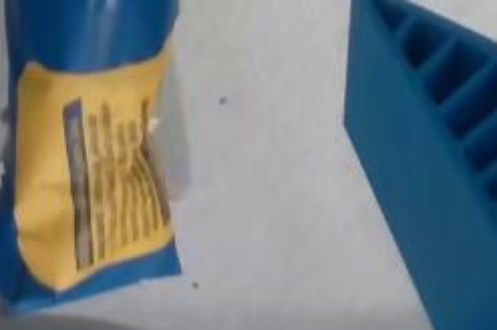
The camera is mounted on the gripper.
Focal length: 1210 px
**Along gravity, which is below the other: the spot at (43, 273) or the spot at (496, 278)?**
spot at (43, 273)

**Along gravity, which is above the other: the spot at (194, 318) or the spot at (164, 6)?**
spot at (164, 6)

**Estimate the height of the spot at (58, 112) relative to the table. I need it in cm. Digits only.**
3.3

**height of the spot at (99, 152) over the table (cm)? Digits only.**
3.3

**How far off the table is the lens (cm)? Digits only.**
22.5

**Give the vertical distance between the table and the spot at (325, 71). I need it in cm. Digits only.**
0.0

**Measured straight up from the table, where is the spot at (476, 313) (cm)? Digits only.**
12.9

